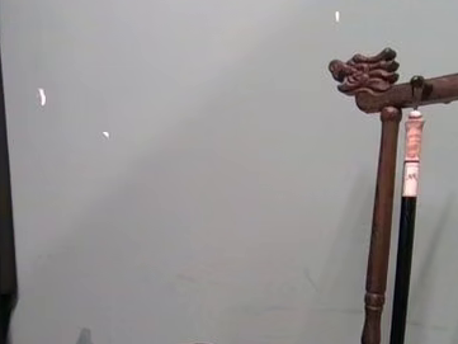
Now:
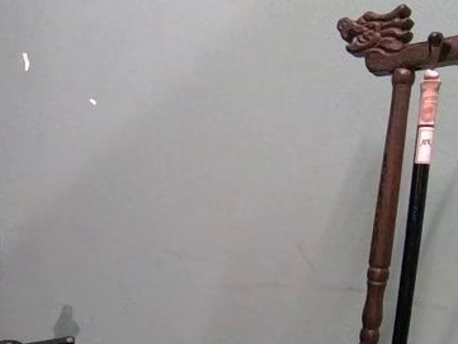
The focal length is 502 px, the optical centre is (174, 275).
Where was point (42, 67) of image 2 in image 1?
[57, 102]
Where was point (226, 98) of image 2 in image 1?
[231, 130]
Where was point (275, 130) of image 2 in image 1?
[279, 159]
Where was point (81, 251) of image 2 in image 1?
[98, 277]
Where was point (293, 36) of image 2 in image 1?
[293, 71]
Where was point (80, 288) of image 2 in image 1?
[97, 312]
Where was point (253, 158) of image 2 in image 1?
[258, 186]
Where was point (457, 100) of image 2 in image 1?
[448, 131]
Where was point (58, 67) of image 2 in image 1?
[73, 102]
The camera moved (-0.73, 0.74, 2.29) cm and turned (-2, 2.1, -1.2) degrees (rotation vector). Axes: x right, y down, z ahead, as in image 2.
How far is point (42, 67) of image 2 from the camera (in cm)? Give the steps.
In image 1: (57, 102)
Lens distortion: small
Without the rotation = (57, 102) rotated by (2, -2.1, 1.2) degrees = (40, 78)
Disparity in y = 78 − 67 = 11 px
Pixels from centre = 78 − 275 = -197 px
Depth = (focal length × move down − pixels from centre × move ahead) / disparity = (502 × 0.74 − (-197) × 2.29) / 11 = (371.48 − (-451.13)) / 11 = 822.61 / 11 = 74.8 cm
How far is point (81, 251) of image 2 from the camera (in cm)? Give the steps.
In image 1: (98, 277)
Lens distortion: small
Without the rotation = (98, 277) rotated by (2, -2.1, 1.2) degrees = (79, 258)
Disparity in y = 258 − 251 = 7 px, too small to triangulate
Depth ≈ 71.8 cm
